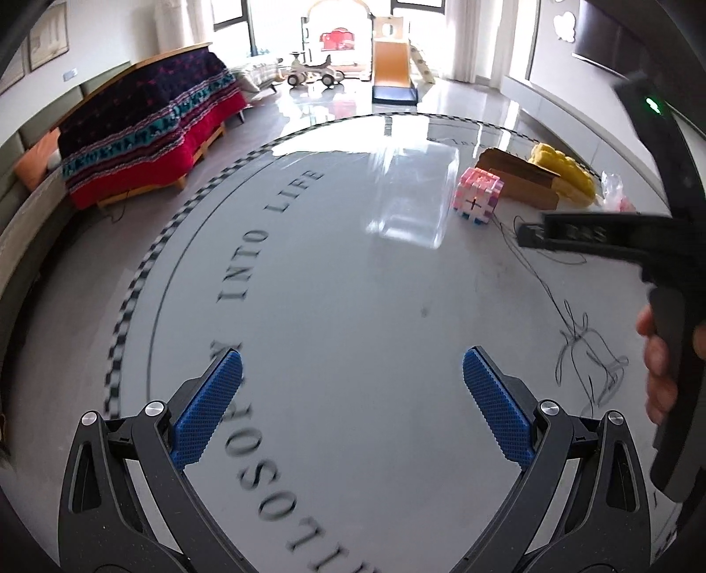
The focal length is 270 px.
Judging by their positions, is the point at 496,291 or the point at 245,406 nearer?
the point at 245,406

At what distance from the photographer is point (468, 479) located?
11.7cm

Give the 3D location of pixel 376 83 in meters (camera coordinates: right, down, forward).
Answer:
(0.184, -1.739, 1.917)

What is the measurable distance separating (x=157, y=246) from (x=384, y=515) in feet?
1.000

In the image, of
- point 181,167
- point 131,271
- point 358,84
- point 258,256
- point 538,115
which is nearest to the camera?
point 258,256

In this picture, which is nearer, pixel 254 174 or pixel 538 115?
pixel 254 174

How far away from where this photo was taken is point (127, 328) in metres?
0.174

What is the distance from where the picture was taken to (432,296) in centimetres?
19.4

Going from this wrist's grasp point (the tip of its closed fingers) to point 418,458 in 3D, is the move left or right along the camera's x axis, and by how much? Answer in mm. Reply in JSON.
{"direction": "right", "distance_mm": 36}

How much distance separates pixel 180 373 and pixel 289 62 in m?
3.081

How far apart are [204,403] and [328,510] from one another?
98 mm

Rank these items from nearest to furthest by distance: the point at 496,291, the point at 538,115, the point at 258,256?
the point at 496,291
the point at 258,256
the point at 538,115

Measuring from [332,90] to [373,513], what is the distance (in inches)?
109.00

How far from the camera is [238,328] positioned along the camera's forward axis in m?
0.179

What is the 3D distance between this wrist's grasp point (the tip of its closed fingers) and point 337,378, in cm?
3.9

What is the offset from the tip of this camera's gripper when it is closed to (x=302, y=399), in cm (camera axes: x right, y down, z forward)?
(-3.1, 3.6, 2.0)

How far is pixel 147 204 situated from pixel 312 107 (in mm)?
1349

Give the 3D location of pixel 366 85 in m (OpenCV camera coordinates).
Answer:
(0.113, -1.948, 2.188)

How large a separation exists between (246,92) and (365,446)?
6.379 feet

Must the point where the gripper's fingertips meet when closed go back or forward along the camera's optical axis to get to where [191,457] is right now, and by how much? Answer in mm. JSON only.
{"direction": "back", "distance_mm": 72}

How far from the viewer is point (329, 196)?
0.876ft

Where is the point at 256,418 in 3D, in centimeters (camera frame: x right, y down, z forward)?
(-6.0, 8.2, 14.2)

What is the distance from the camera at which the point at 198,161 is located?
49.17 inches

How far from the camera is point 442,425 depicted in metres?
0.139

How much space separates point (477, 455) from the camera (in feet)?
0.411

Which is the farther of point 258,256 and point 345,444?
point 258,256

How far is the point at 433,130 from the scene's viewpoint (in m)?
0.384
